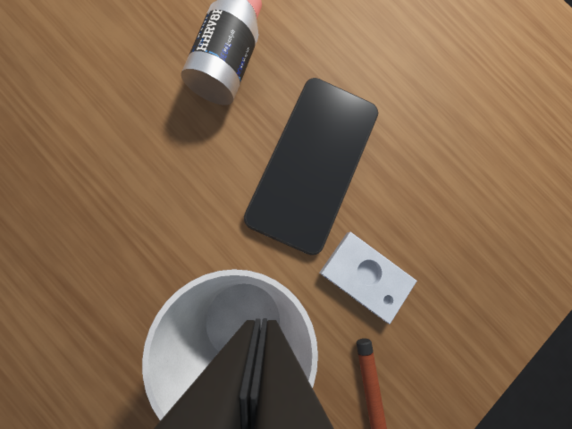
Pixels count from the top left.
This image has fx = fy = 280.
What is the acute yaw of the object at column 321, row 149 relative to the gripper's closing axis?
66°
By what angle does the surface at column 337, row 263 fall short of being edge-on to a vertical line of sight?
89°
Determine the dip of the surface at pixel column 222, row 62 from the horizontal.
28°
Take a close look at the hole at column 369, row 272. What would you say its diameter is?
2.1 centimetres
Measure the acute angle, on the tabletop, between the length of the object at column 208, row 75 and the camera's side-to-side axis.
71°
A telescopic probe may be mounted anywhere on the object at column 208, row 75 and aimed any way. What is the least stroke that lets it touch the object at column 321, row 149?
4.7 centimetres
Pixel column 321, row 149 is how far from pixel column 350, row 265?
10.1 centimetres
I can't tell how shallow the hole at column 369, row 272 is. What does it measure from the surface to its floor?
0.7 centimetres
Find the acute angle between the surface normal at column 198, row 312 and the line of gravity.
79°
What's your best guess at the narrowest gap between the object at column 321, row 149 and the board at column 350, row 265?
1.0 centimetres
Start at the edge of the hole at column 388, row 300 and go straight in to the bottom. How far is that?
0.5 centimetres
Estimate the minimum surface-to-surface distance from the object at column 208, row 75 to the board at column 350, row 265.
14.5 centimetres
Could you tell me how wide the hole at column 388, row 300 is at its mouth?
0.8 centimetres
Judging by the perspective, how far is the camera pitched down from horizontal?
82°
